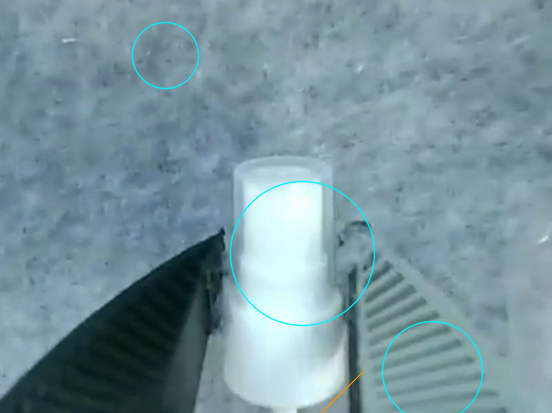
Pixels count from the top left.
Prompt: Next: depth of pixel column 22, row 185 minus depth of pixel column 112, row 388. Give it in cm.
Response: 4.8

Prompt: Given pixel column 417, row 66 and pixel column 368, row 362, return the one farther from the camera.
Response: pixel column 417, row 66

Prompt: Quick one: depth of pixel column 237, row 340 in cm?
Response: 12.0

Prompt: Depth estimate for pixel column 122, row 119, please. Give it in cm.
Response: 13.2

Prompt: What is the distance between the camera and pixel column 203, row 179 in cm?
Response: 13.5

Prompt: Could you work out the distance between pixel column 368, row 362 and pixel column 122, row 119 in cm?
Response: 7.3

